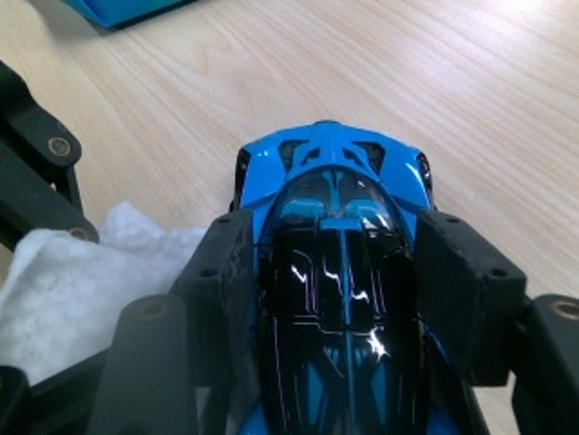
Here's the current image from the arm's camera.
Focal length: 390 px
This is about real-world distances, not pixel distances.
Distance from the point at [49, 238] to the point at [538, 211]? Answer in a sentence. The direct distance between the point at [538, 211] and the point at [49, 238] works out to 162 millimetres.
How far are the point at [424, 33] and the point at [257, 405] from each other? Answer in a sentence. From the point at [424, 33] to the point at [257, 405] it is 215 millimetres.
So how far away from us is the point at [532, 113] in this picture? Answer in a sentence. The point at [532, 113] is at a depth of 182 millimetres.
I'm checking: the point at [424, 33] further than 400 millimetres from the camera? no
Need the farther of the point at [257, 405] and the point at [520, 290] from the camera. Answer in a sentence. For the point at [257, 405] versus the point at [520, 290], the deeper object is the point at [257, 405].
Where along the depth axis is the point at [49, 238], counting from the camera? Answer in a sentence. Relative to the camera, the point at [49, 238] sits at a depth of 79 millimetres.
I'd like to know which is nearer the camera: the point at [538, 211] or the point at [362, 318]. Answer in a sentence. The nearer to the camera, of the point at [538, 211] and the point at [362, 318], is the point at [362, 318].
